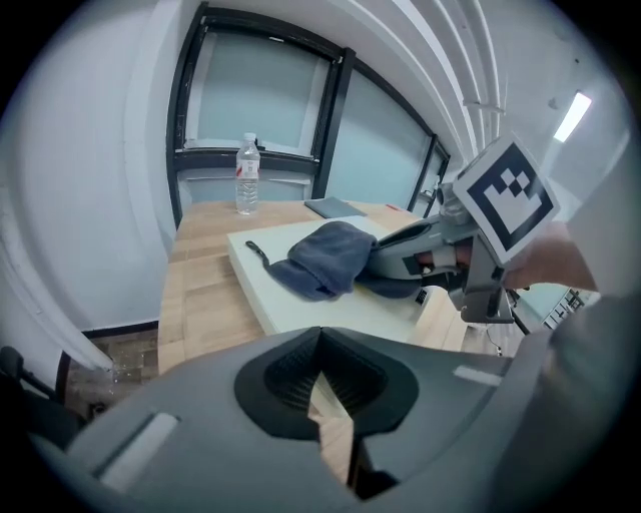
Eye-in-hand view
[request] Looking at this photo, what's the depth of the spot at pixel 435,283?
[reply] 15.8 centimetres
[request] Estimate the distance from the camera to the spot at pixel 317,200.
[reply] 62.5 centimetres
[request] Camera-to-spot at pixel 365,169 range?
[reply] 125.5 centimetres
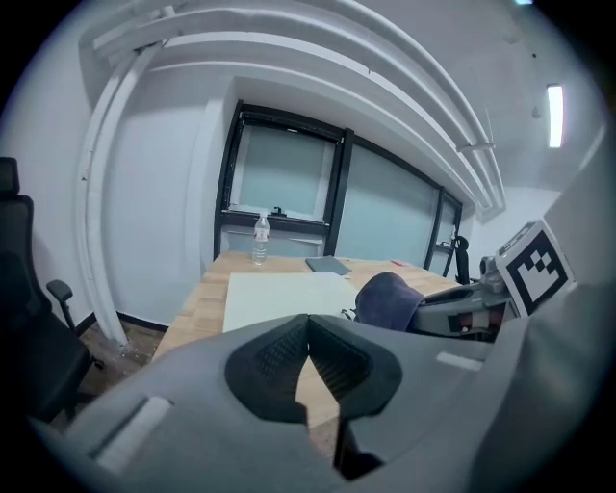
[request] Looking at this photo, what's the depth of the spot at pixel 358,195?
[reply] 129.5 centimetres
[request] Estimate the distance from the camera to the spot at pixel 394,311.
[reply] 14.5 centimetres
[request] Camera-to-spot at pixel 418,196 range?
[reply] 155.4 centimetres
